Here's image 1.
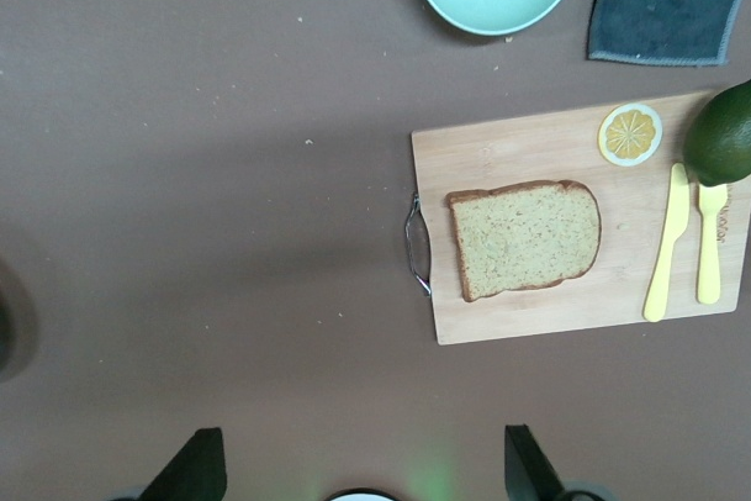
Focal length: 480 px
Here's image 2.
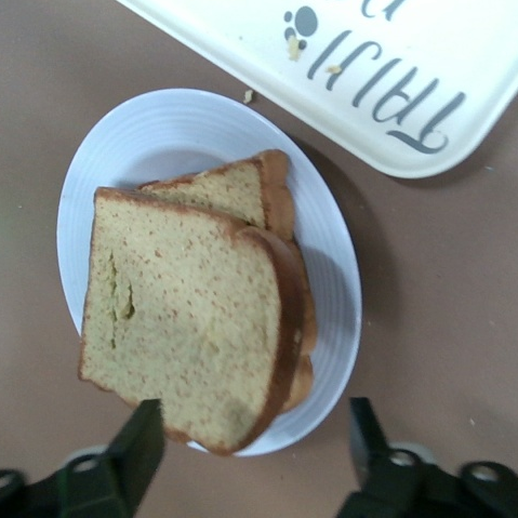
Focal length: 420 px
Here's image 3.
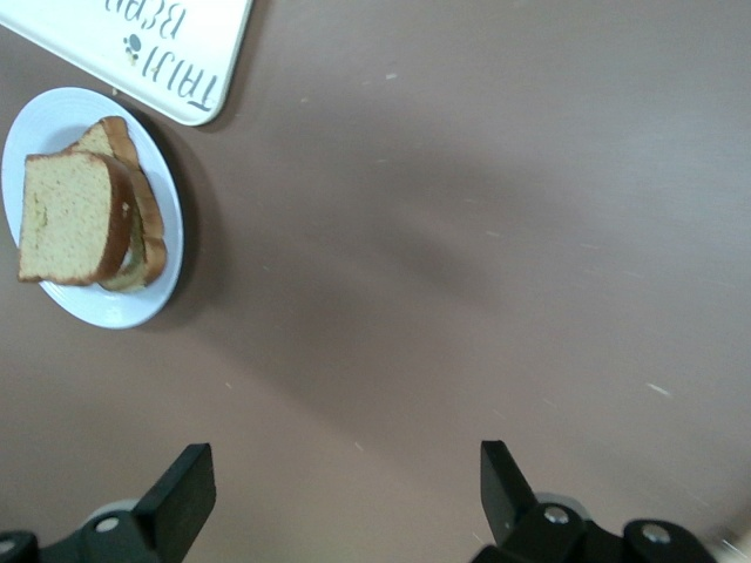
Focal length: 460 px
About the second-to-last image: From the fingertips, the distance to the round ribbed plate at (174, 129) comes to 0.154 meters.
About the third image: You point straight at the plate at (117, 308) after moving 0.238 meters left and 0.005 meters up.
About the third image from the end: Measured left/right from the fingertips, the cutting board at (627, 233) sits 0.252 meters right.
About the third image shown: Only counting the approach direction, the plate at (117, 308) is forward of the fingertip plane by 0.275 meters.
